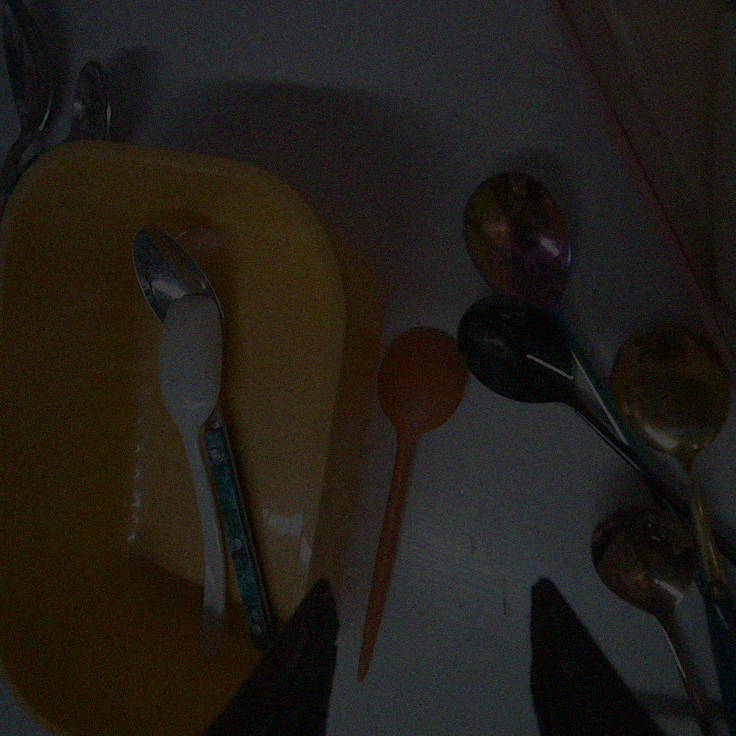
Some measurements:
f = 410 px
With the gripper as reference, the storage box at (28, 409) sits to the left.
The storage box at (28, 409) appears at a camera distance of 193 mm.
